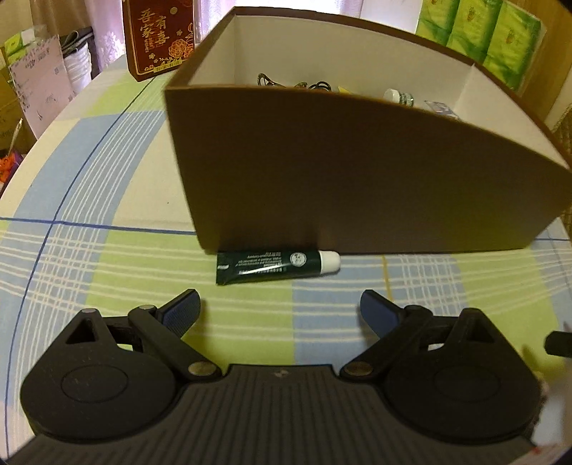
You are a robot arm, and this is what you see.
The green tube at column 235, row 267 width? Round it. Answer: ~2 centimetres
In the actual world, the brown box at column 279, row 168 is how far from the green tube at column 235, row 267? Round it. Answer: ~7 centimetres
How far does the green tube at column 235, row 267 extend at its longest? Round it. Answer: ~8 centimetres
